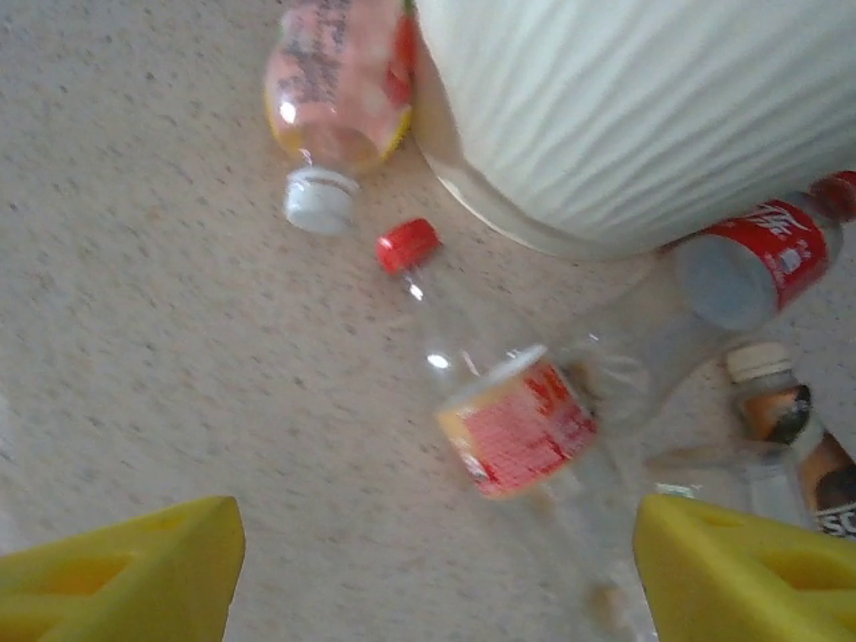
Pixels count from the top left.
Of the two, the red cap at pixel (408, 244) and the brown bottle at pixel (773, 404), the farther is the brown bottle.
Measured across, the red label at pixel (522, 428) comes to 2 in.
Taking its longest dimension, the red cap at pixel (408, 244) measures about 1 in.
